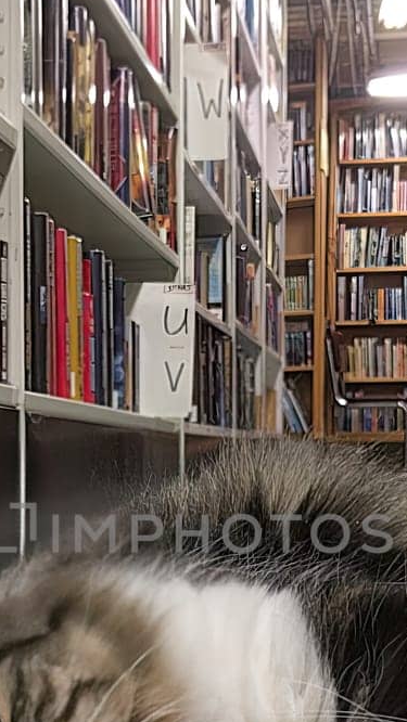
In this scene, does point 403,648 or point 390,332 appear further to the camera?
point 390,332

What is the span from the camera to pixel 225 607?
0.69m

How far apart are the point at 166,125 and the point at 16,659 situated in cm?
281

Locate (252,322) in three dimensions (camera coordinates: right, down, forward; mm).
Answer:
(216, -162, 5099)

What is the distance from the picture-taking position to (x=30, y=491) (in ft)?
5.79

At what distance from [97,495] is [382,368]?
591cm

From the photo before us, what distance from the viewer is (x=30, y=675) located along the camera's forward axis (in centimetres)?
57

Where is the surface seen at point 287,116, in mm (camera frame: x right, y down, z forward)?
(514, -1506, 7349)

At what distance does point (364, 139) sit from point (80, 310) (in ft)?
19.0

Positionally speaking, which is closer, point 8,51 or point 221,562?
point 221,562

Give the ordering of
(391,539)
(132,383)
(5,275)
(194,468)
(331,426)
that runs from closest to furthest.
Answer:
(391,539) < (194,468) < (5,275) < (132,383) < (331,426)

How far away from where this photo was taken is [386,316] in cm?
761

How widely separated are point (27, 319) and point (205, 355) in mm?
1845

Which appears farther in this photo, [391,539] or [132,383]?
[132,383]

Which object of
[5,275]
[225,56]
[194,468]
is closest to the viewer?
[194,468]

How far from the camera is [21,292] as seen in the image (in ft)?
5.84

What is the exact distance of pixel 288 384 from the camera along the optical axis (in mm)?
7550

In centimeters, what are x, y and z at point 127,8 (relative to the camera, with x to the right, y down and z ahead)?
(-18, -82, 278)

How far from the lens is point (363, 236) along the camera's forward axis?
7.64 m

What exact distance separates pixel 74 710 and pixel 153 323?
2.25 meters

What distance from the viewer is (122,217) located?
8.21 feet

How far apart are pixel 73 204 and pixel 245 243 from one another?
246 centimetres

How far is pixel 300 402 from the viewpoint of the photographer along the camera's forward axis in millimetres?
7540
